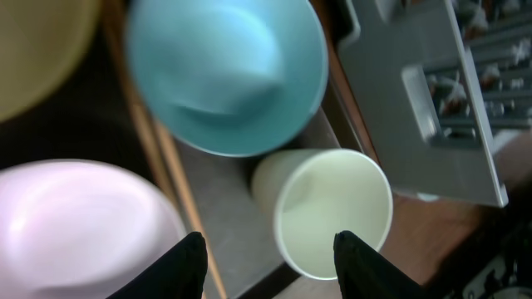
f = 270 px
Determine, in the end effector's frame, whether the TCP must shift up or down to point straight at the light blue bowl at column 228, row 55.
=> up
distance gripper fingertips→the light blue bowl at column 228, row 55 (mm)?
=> 153 millimetres
